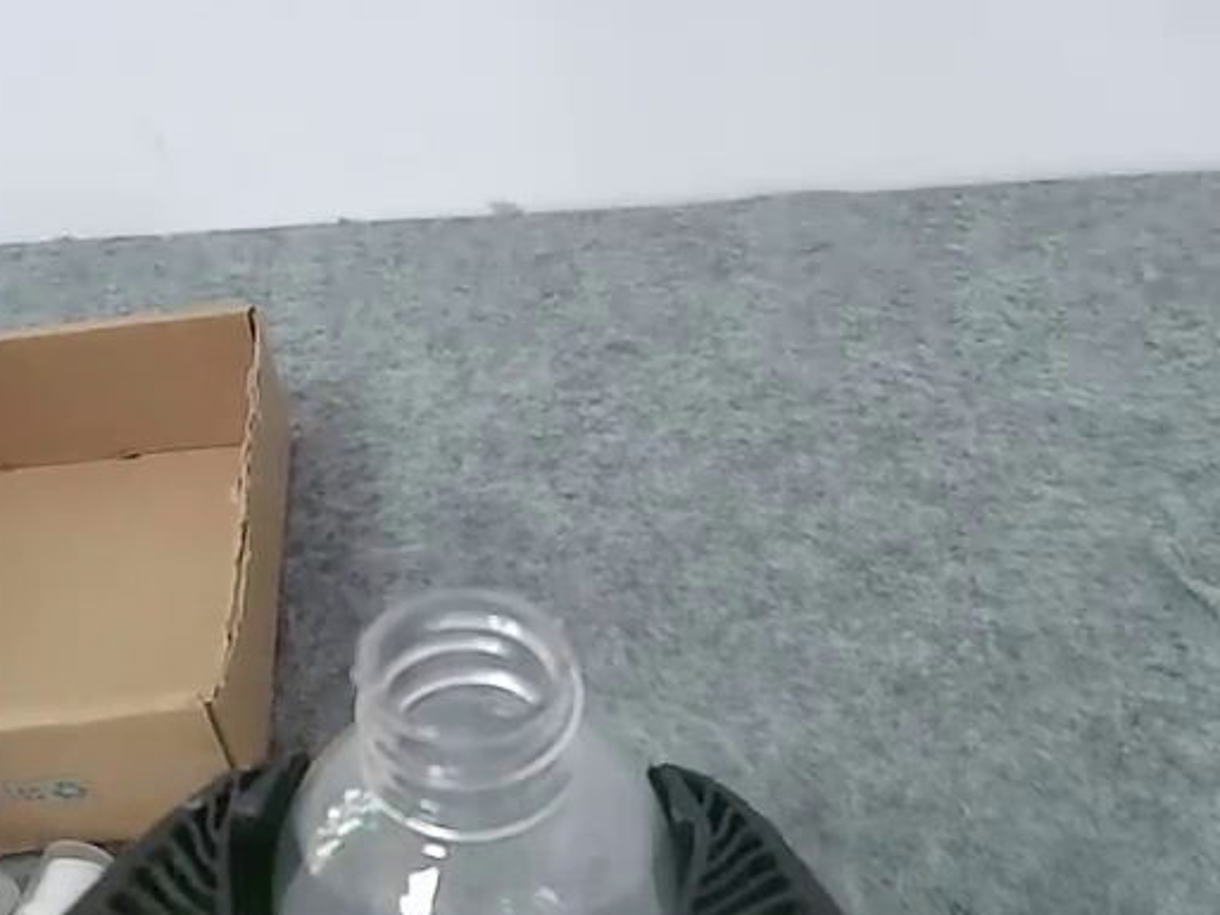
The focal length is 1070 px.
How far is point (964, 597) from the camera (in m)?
0.301
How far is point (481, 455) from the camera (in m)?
0.362
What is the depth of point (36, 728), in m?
0.231
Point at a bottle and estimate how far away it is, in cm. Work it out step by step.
Pixel: (472, 866)
Endpoints: (277, 866), (669, 866)
Apparent size = 669 - 277 = 392 px
True size ~ 4.3 cm
Distance = focal length * true size / apparent size = 1070 * 4.3 / 392 = 11.7 cm
